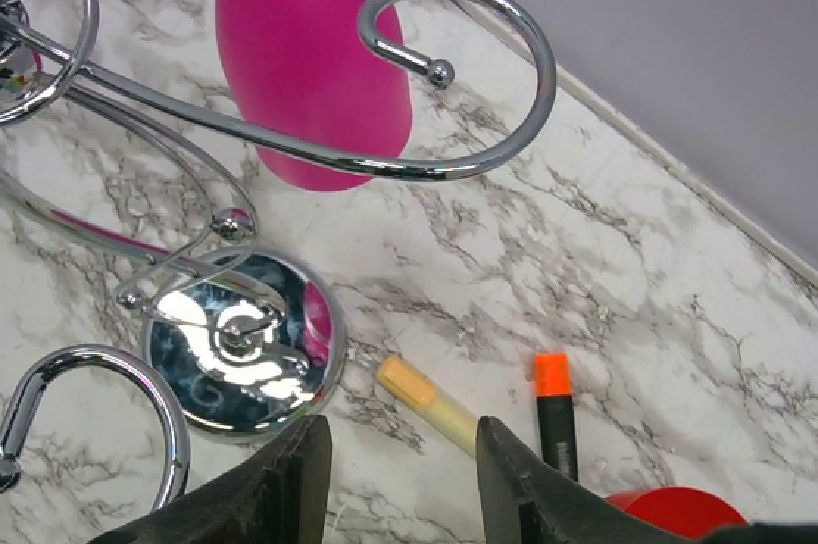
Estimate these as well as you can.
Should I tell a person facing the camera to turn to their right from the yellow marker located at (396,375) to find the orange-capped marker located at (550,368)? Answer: No.
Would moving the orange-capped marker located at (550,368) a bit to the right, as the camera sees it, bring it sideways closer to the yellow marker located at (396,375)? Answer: No.
